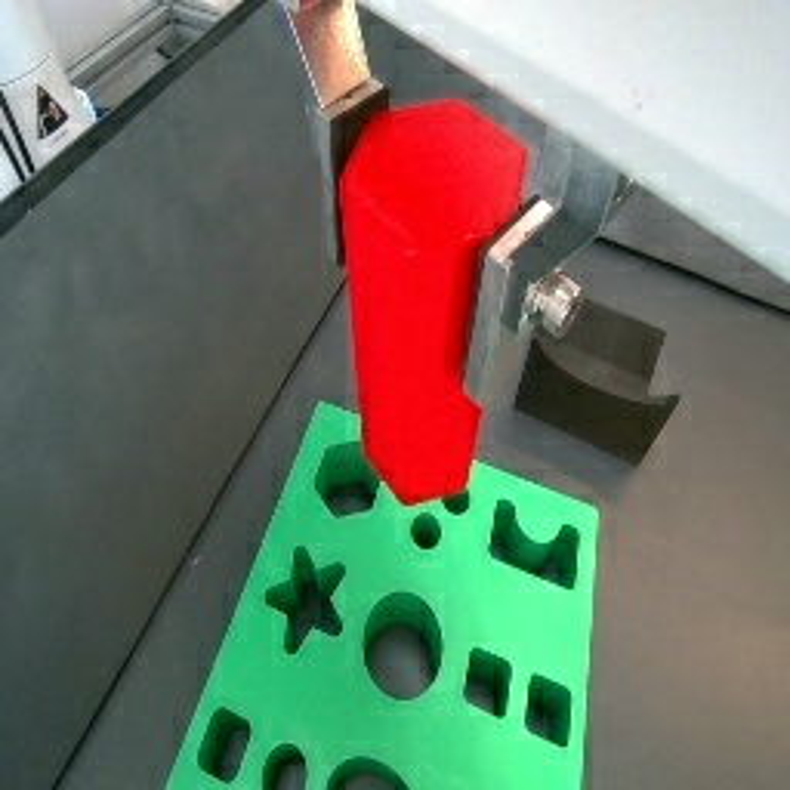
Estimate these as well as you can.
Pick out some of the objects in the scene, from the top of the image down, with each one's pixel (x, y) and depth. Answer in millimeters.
- black curved block: [590, 384], 412 mm
- green shape sorting board: [374, 640], 362 mm

